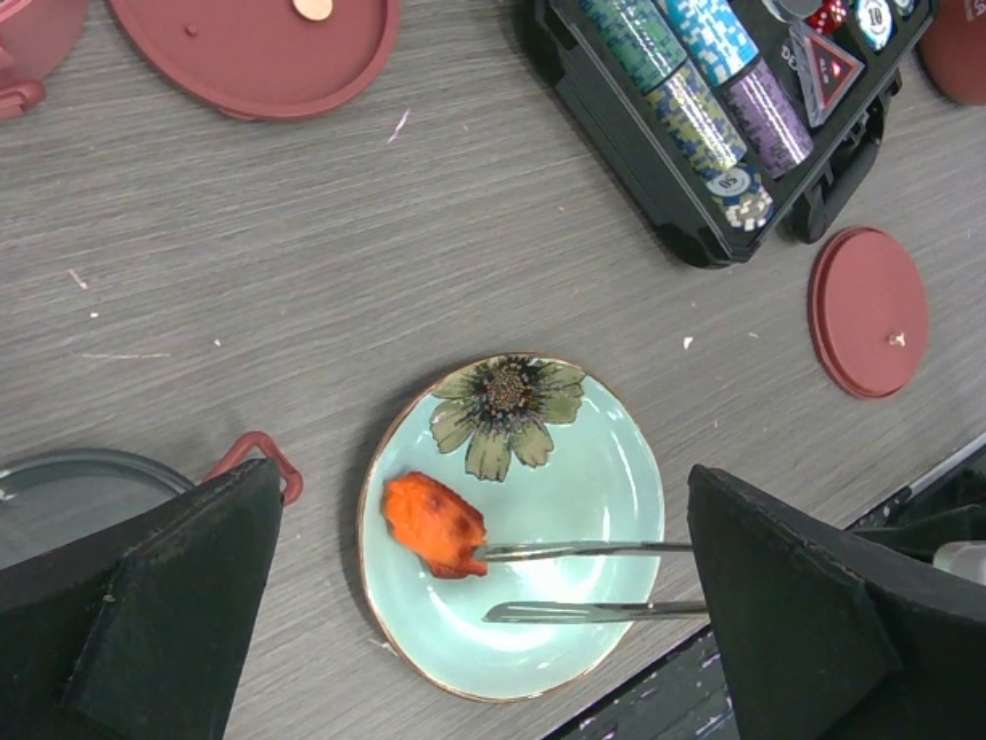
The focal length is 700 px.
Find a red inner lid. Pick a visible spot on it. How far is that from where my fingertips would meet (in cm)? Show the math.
Where the fingertips would meet: at (481, 473), depth ≈ 14.9 cm
Red inner lid: at (274, 65), depth ≈ 36.0 cm
Ahead = object depth - fingertip depth = 36.0 - 14.9 = 21.1 cm
Right of the fingertips ≈ -11.2 cm
Down from the fingertips ≈ -18.7 cm
Total distance = √(ahead² + right² + down²) = √(21.1² + (-11.2)² + (-18.7)²) = 30.3 cm
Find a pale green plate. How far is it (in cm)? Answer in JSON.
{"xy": [591, 497], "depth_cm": 43.7}
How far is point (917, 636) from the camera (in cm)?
6.9
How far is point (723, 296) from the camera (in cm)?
50.5
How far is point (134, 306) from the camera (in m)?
0.333
